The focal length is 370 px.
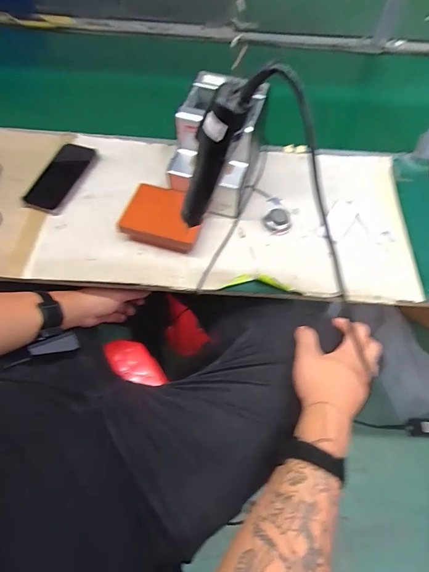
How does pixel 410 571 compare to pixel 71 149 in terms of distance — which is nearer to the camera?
pixel 71 149

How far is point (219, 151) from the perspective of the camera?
350 mm

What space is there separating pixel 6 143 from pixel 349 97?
774mm

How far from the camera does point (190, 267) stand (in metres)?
0.607

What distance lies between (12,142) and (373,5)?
1.199 metres

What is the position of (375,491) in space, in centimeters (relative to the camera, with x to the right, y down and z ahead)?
(48.7, 62.4, 111.7)

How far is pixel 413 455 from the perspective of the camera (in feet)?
3.791

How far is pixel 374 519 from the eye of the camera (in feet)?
3.601

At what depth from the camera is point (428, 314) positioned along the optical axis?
1274 millimetres

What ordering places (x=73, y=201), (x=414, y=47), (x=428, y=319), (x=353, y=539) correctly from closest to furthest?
(x=73, y=201), (x=414, y=47), (x=353, y=539), (x=428, y=319)

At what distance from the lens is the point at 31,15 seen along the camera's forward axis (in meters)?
1.146

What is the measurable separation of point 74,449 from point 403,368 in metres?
1.147

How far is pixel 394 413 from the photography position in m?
1.215

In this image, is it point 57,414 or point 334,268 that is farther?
point 334,268

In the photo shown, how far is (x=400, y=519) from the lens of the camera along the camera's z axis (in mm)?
1083

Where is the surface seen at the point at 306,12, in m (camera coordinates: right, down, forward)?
(0.308, -0.915, 1.230)

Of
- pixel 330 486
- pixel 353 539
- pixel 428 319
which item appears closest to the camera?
pixel 330 486

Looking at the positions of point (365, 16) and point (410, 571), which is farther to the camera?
point (365, 16)

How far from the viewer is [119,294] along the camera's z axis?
641 mm

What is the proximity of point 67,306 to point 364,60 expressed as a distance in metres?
1.003

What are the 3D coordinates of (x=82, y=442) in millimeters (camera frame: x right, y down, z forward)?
(-165, 196, 459)

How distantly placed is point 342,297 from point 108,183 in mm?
530

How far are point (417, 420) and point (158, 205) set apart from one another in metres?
1.115
